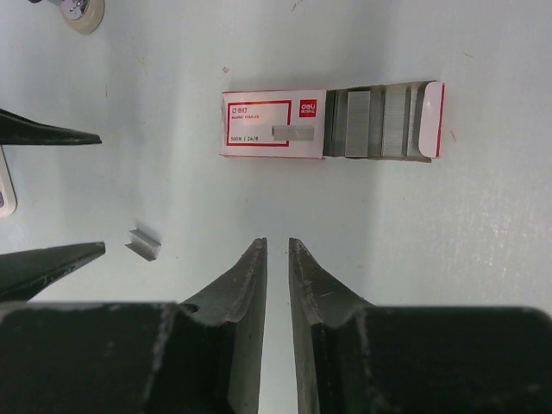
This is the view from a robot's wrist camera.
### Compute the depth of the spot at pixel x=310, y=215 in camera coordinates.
About 8.1 inches

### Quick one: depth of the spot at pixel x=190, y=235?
About 9.4 inches

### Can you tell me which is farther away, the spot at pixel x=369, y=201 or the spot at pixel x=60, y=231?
The spot at pixel x=60, y=231

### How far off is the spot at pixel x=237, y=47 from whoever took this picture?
About 8.4 inches

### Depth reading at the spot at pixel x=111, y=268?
About 10.6 inches

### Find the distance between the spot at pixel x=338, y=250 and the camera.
About 8.0 inches

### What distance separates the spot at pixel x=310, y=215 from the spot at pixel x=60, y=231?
About 8.8 inches

